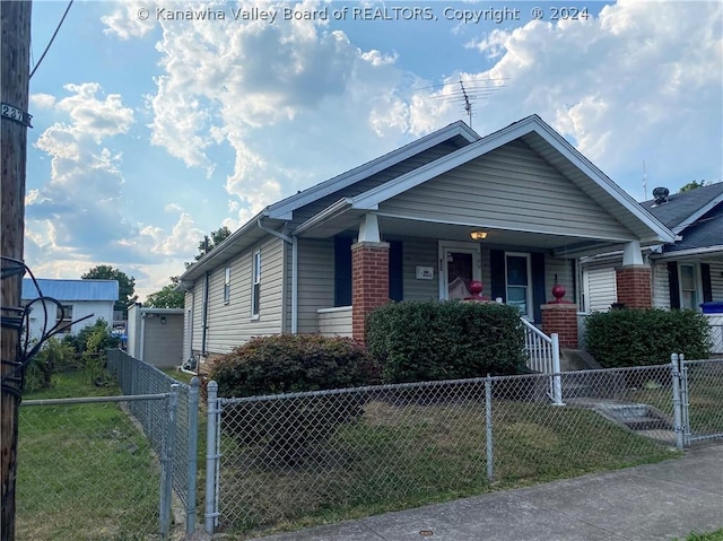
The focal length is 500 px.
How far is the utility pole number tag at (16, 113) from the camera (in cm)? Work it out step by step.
Edge pixels: (0, 108), (31, 120)
Real span: about 17.3 cm
Apparent span = sqrt((31 - 0)^2 + (120 - 108)^2) = 33 px
Depth = focal length * real span / apparent span = 500 * 17.3 / 33 = 262.1 cm
